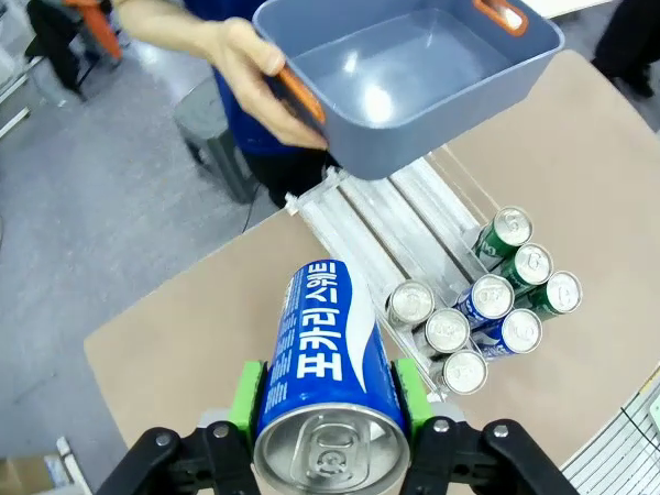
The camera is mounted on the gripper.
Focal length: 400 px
(1) Tell me which of pixel (98,245) and pixel (651,226) sits nearer to the lens.
Solution: Pixel (651,226)
(2) Compute the depth of pixel (504,15) in camera coordinates.
Solution: About 0.38 metres
(3) How far is pixel (112,167) from me, looking through this camera?
Solution: About 1.73 metres
